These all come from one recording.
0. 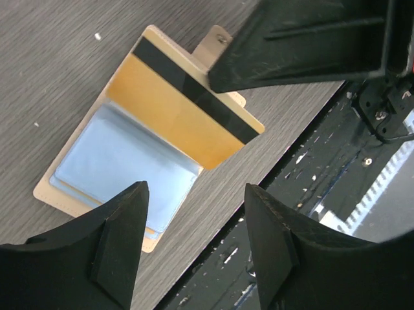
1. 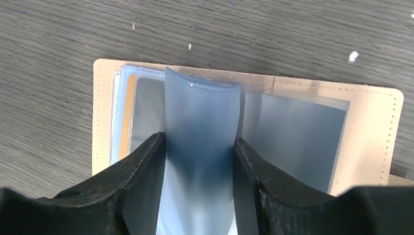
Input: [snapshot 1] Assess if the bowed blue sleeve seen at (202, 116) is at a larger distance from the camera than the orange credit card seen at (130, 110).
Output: Nope
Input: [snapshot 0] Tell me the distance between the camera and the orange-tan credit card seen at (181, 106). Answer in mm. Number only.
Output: 156
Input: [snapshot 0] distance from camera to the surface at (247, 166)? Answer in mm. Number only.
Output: 269
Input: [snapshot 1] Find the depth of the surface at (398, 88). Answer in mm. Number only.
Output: 133
